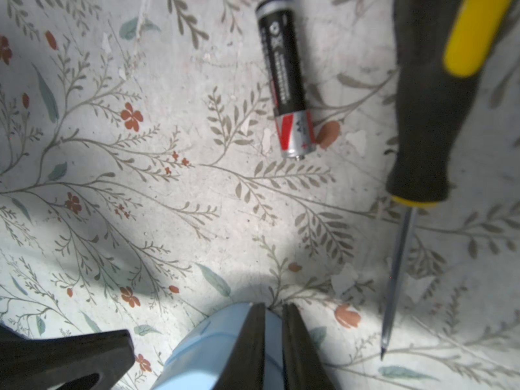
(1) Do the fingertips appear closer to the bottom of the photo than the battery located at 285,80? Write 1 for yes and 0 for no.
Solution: 1
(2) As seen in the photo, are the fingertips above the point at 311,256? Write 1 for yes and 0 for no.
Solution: 0
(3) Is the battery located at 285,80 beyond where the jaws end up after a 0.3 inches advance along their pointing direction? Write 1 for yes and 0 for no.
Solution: 1
